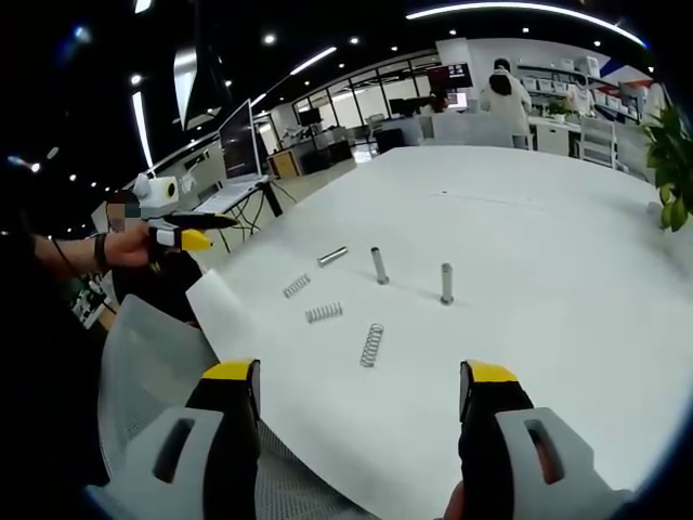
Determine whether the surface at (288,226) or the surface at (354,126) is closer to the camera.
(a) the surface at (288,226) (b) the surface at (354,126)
a
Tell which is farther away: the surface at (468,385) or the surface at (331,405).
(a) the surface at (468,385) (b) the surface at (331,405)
b
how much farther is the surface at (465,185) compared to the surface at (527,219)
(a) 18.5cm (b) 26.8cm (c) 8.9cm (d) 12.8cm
a
